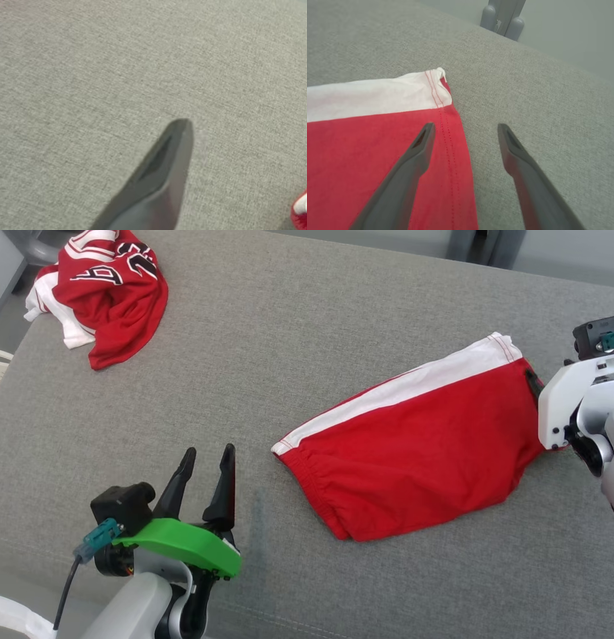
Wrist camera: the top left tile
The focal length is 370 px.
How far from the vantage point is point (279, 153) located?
0.727 ft

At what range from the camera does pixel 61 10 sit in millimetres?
283

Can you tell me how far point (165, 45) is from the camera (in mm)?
275

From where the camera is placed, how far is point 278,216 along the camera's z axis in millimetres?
194

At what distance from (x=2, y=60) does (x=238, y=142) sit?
146 millimetres

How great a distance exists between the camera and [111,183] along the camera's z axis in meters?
0.198

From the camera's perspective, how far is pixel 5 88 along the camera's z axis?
0.753 ft

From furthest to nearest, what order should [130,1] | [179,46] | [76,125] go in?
[130,1], [179,46], [76,125]

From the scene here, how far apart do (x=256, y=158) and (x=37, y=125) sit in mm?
122

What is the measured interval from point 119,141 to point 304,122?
0.411 ft

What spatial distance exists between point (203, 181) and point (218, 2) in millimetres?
194

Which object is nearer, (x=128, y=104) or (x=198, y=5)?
(x=128, y=104)

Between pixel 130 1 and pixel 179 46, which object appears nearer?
pixel 179 46

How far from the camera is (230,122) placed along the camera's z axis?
234 millimetres

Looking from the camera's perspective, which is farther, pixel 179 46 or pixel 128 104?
pixel 179 46

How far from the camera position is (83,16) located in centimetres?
28.2

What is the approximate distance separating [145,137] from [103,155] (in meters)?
0.025

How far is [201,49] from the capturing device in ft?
0.918

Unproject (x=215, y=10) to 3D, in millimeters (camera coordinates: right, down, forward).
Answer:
(54, -93, 323)

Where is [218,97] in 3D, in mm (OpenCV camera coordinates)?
(43, -12, 247)

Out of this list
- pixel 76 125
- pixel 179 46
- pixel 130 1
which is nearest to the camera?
pixel 76 125

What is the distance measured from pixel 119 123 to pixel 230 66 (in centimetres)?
9.9

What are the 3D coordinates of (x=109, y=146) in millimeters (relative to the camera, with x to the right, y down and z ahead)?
(-22, 17, 212)
